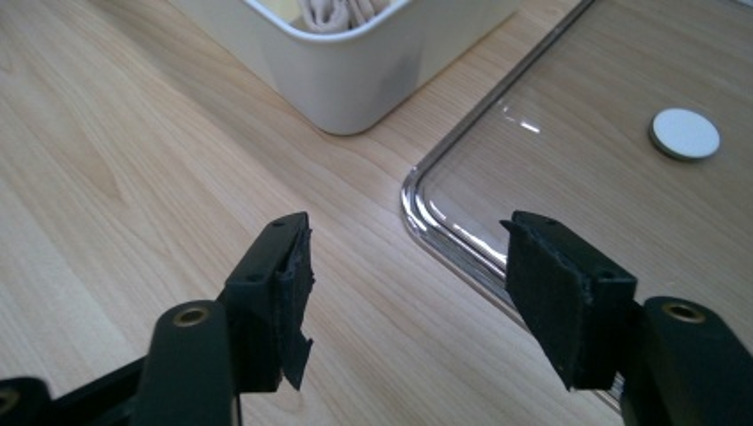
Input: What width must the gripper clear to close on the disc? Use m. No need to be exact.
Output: about 0.04 m
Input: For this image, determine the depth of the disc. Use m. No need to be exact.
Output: about 0.22 m
